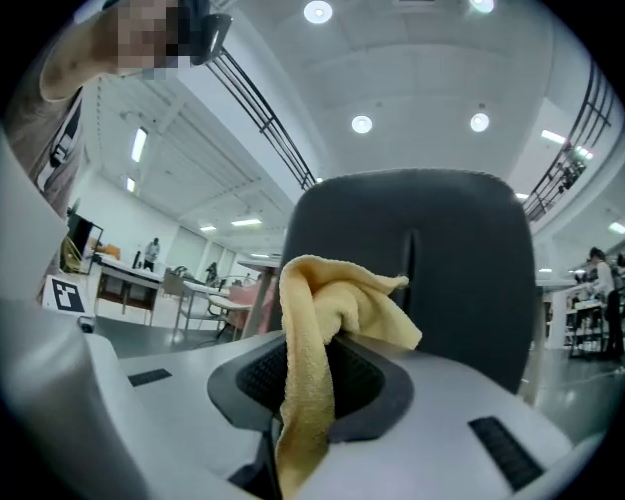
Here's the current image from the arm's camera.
Which one is more in the foreground, pixel <303, 176> or pixel <346, 249>?

pixel <346, 249>

does pixel <412, 135> sit closer to the lens than pixel <226, 149> does

No

Say which is more distant from the camera: pixel <262, 124> or pixel <399, 132>.

pixel <399, 132>

